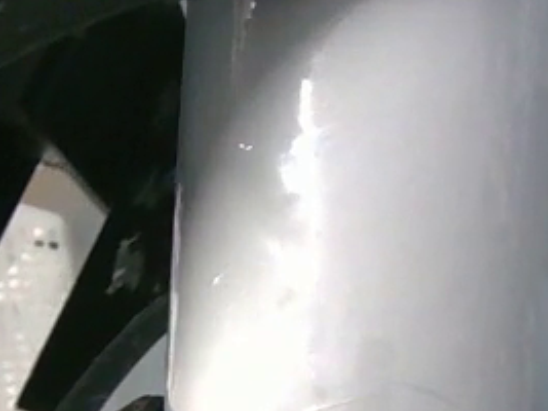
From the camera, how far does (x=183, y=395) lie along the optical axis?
0.411ft

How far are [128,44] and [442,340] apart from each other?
11.3 cm

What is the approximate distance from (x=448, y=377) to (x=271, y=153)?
3.7 centimetres

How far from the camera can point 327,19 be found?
120 millimetres

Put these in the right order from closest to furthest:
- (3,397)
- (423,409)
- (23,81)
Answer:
1. (423,409)
2. (23,81)
3. (3,397)

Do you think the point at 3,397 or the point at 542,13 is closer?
the point at 542,13

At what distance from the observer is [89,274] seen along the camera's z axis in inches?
8.08

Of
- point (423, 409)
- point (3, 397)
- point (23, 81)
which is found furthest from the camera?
point (3, 397)

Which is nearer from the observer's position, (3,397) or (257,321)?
(257,321)

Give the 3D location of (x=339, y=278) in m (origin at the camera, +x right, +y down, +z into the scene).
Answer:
(0.009, 0.009, 0.113)

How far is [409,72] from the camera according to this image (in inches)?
4.62

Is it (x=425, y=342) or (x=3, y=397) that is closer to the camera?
(x=425, y=342)

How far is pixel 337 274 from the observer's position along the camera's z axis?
113 millimetres

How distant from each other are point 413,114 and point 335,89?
11mm

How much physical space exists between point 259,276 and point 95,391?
96mm

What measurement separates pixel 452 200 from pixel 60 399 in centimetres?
11.3

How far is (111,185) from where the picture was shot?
8.15 inches

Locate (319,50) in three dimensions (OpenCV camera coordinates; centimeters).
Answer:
(0.6, -2.0, 12.0)

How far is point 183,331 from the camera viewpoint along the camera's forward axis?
0.128 meters

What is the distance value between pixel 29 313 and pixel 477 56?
67.3cm

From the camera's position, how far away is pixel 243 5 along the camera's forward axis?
127 mm

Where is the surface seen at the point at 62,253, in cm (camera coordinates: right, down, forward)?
(-17.4, 4.2, 78.3)

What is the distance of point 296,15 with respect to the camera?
122 millimetres
